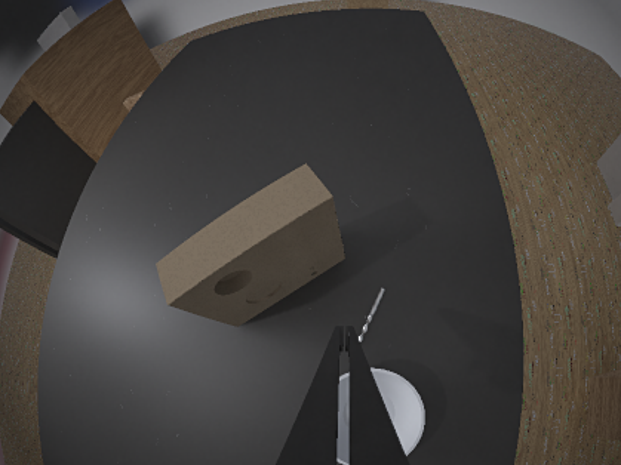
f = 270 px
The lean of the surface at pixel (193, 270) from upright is 90 deg.
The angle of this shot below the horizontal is 61 deg.
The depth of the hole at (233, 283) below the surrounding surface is 14 millimetres.
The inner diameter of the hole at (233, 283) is 35 millimetres.
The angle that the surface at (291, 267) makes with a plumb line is 0 deg.
